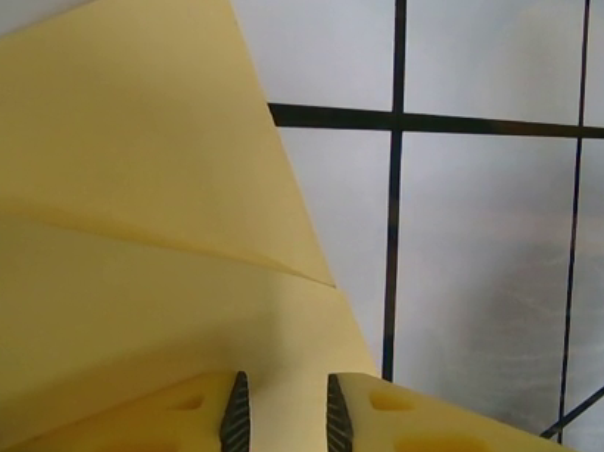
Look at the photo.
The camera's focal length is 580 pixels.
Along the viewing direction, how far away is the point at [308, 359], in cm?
around 11.0 cm
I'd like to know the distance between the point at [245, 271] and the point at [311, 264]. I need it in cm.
around 1.6 cm
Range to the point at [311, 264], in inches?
around 4.3 in
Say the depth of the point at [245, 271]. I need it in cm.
around 9.7 cm
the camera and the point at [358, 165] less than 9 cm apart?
no
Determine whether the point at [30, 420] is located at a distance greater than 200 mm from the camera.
no
